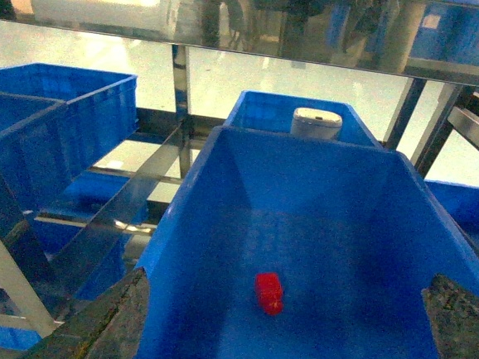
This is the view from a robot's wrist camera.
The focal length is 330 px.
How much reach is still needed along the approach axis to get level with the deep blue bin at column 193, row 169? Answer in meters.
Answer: About 0.353 m, forward only.
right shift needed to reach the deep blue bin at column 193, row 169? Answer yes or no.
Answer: No
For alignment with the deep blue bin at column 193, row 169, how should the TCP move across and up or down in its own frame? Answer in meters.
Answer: It's 0.107 m left and 0.122 m down in the gripper's frame.
